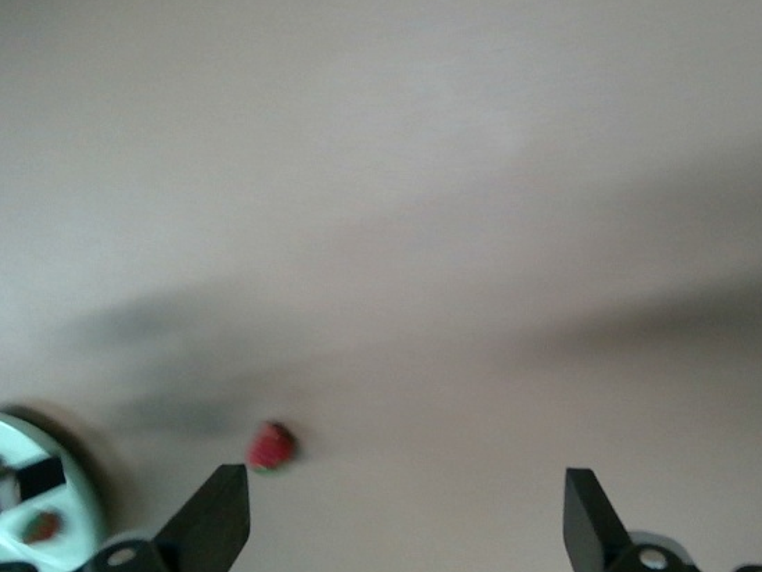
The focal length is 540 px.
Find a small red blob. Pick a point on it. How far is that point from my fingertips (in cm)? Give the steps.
Where the fingertips would meet: at (412, 479), depth ≈ 16.4 cm
Small red blob: at (271, 444), depth ≈ 40.2 cm
Forward = object depth - fingertip depth = 40.2 - 16.4 = 23.8 cm
Right of the fingertips ≈ -12.2 cm
Down from the fingertips ≈ 6.1 cm
Straight-line distance = sqrt(forward^2 + right^2 + down^2) = sqrt(23.8^2 + (-12.2)^2 + 6.1^2) = 27.4 cm
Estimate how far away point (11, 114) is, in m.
0.407
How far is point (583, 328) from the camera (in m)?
0.313
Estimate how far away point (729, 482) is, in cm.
31.0
